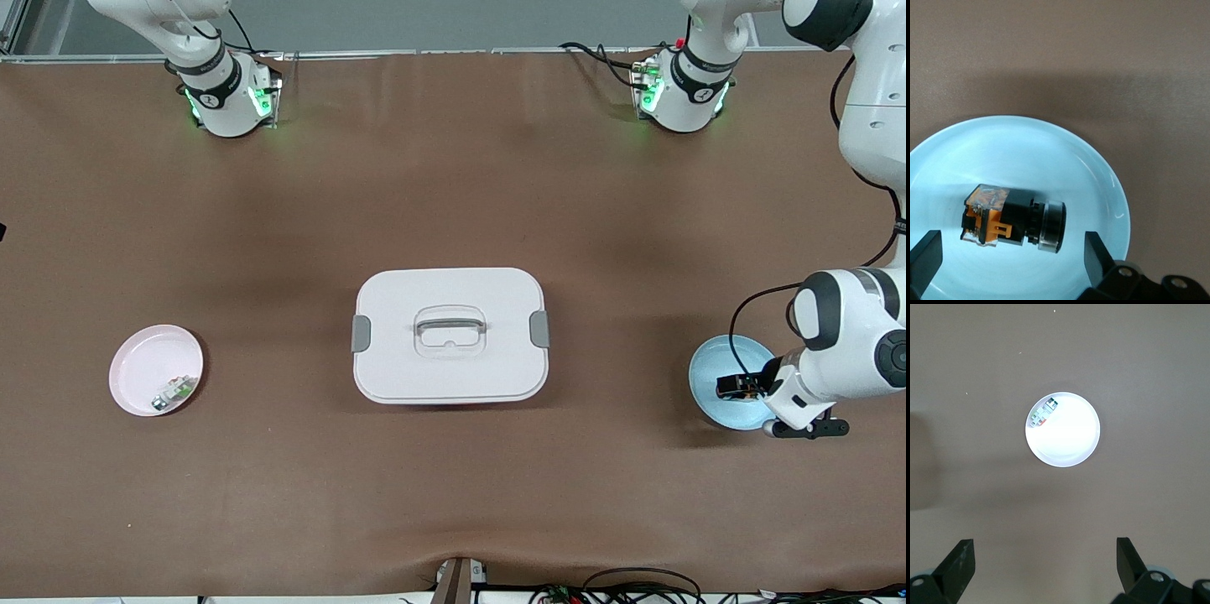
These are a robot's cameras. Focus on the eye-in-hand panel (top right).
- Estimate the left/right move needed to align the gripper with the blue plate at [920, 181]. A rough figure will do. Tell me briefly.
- Probably 68 mm left.
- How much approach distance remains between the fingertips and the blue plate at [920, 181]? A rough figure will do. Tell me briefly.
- Looks like 15 mm.
